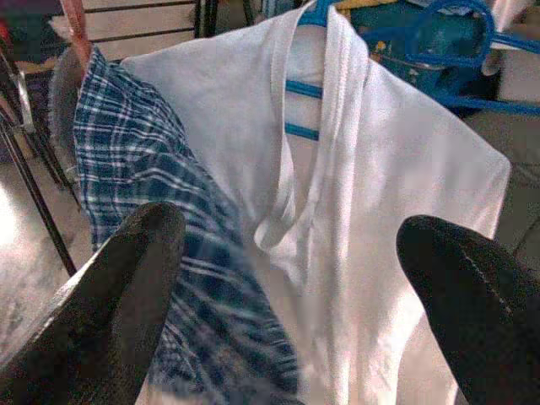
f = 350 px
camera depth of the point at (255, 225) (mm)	391
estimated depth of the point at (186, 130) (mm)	347
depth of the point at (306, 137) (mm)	324
